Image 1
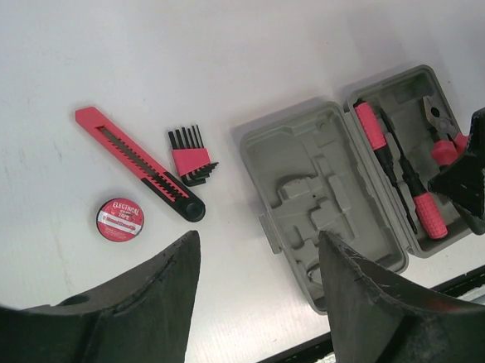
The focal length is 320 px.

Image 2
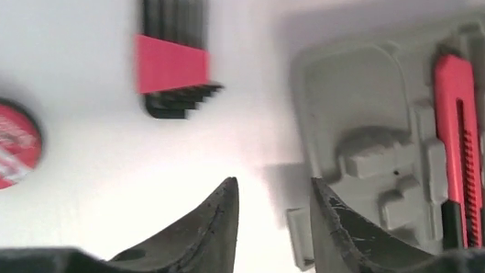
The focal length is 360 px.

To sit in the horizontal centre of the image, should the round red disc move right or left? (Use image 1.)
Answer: right
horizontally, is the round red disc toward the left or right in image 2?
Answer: left
